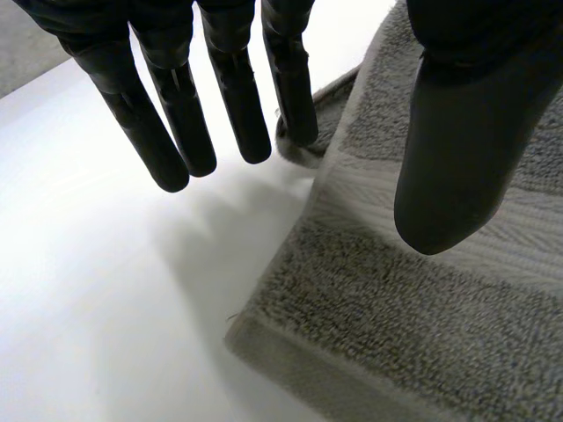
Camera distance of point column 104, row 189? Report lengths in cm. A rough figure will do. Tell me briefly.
About 27 cm from the camera.

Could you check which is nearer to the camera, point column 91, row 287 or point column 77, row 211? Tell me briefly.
Should be point column 91, row 287.

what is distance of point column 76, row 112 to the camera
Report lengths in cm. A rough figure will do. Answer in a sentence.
I'd say 40 cm.

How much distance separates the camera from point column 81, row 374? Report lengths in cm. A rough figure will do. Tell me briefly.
Roughly 17 cm.

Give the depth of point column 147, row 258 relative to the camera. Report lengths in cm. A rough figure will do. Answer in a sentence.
It's roughly 21 cm from the lens.

